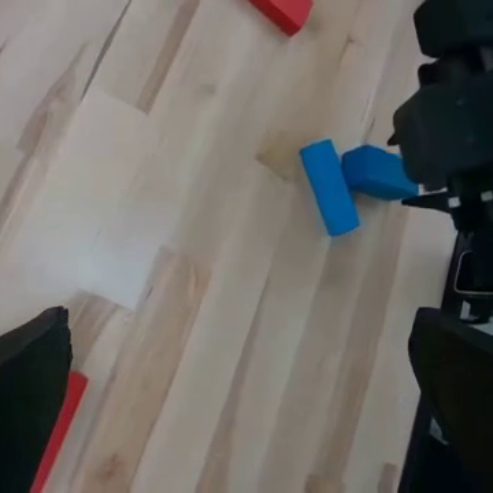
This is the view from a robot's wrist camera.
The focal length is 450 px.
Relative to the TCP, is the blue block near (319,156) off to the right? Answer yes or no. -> yes
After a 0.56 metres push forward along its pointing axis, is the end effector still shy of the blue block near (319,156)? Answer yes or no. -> no
